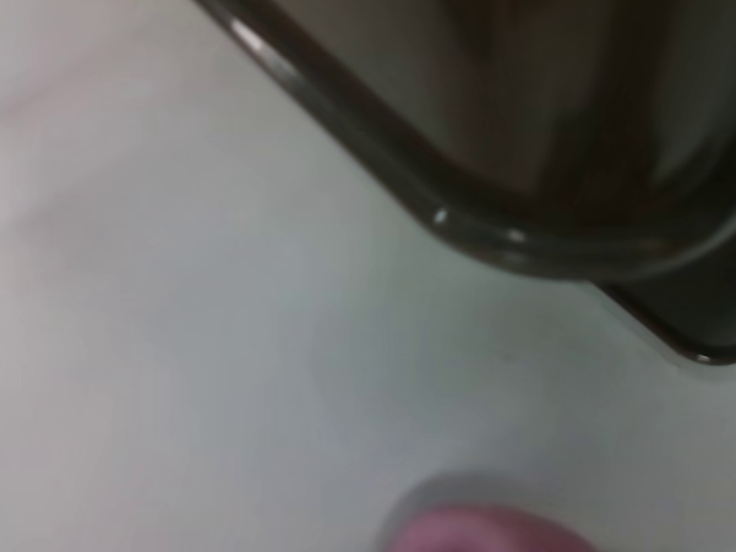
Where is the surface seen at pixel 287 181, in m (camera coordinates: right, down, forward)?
(-0.032, -0.037, 0.296)

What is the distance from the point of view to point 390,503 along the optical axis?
255 mm

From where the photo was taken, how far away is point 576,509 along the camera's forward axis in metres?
0.249

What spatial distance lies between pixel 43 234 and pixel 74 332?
4.5 cm

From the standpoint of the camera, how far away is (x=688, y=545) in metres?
0.240

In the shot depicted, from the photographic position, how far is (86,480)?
0.267m

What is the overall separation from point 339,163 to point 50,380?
0.443ft

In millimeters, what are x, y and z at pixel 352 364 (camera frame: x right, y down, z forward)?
(-6, 31, 271)

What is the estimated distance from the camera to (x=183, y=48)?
321 millimetres

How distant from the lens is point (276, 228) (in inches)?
11.43

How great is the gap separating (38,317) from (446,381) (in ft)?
0.511

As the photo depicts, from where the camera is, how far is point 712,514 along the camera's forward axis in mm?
243

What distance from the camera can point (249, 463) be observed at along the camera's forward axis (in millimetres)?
263

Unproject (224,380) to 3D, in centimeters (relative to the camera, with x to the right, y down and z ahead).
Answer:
(-5.2, 3.8, 27.4)

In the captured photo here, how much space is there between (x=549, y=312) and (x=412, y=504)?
0.266ft

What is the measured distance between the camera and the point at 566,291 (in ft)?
0.892

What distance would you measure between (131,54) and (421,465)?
21.1 cm

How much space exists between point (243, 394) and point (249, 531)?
0.046 meters
